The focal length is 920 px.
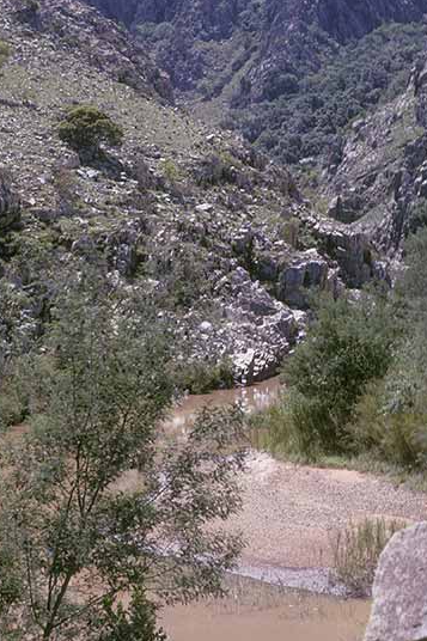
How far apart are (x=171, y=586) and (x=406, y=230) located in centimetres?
4085

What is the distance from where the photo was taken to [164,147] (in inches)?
1202

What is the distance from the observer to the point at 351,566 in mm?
9530

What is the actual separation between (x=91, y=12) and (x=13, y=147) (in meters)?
23.5

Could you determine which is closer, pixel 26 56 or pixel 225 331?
pixel 225 331

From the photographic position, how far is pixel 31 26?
39.8 metres

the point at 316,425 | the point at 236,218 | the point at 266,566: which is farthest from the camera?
the point at 236,218

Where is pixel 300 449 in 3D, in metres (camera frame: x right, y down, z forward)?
(1.33, 1.96, 14.25)

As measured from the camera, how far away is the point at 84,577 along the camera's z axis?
6780mm

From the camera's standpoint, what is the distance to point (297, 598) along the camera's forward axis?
923 cm

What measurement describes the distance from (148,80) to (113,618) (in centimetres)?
3784

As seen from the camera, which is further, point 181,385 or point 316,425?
point 316,425

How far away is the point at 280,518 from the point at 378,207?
1649 inches

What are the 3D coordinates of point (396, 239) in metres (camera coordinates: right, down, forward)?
(9.10, -4.02, 46.02)

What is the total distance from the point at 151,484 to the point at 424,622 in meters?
2.86

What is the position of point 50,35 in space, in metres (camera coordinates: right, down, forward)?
(-7.14, -12.53, 39.86)

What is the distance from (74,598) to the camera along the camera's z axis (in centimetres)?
708

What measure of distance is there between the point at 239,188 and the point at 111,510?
2453 cm

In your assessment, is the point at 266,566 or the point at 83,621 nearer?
the point at 83,621

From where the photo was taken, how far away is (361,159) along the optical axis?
60551 millimetres

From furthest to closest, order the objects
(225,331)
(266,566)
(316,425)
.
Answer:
(225,331) → (316,425) → (266,566)

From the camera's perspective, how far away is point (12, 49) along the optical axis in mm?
36004

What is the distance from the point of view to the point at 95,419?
21.4 feet
